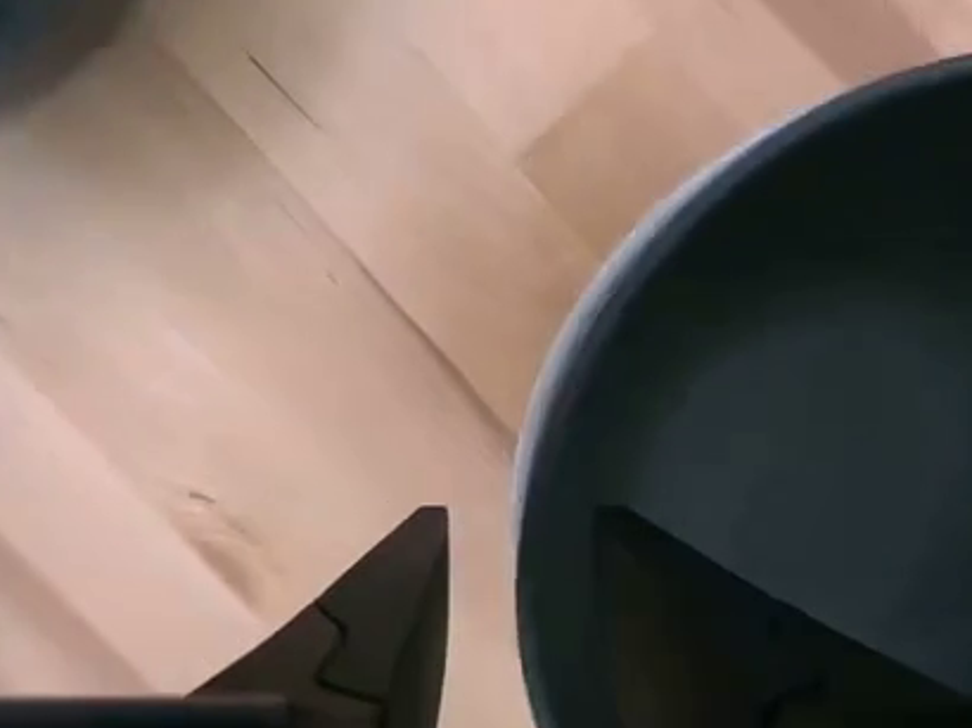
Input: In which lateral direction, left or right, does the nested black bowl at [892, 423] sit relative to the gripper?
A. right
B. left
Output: A
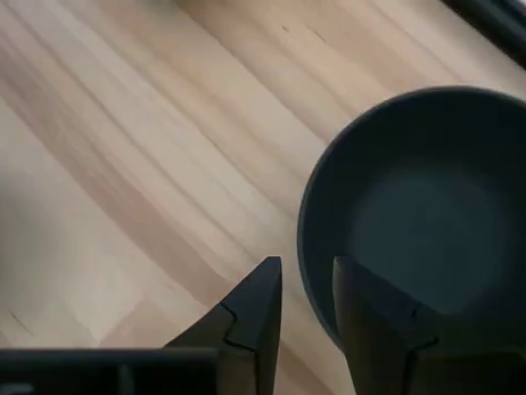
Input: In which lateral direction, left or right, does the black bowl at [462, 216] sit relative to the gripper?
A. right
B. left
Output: A
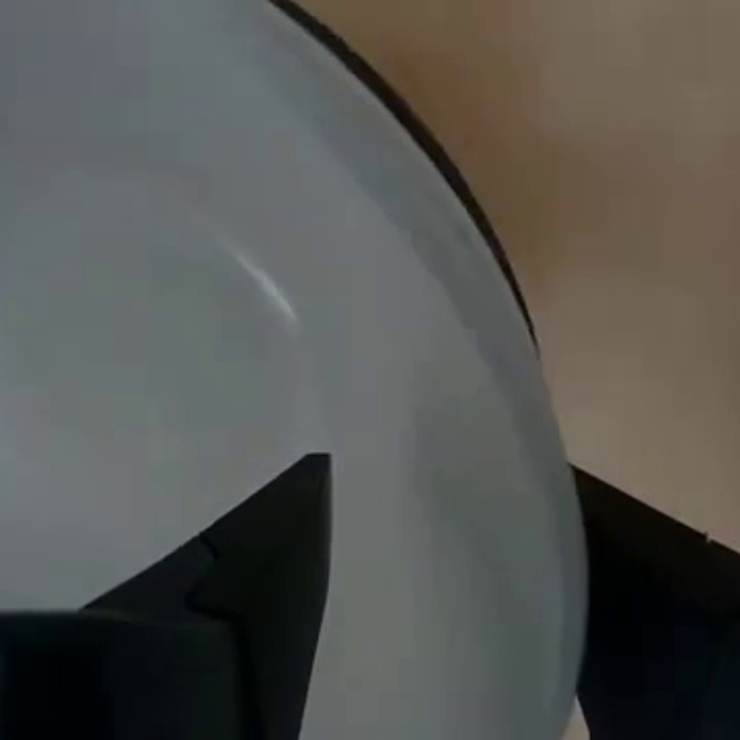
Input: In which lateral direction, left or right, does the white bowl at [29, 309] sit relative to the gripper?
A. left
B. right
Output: A
